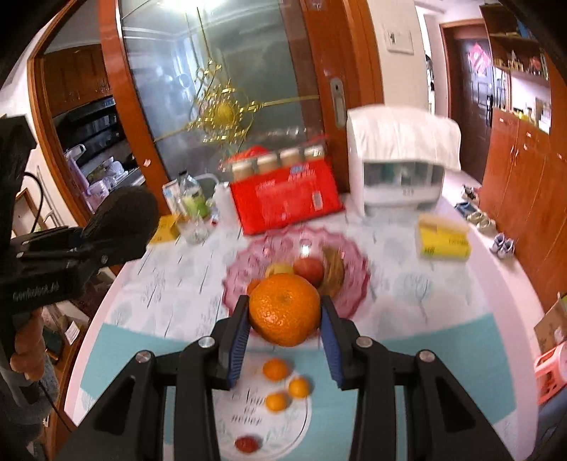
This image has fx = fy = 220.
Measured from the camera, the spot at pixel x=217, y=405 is 28.0 centimeters away.
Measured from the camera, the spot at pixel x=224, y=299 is 37.1 centimeters away.
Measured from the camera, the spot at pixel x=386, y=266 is 43.8 centimeters away.
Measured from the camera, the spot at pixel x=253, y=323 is 10.0 centimeters away.
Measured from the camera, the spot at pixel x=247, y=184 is 53.4 centimeters away.
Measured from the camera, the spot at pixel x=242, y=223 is 58.4 centimeters away.
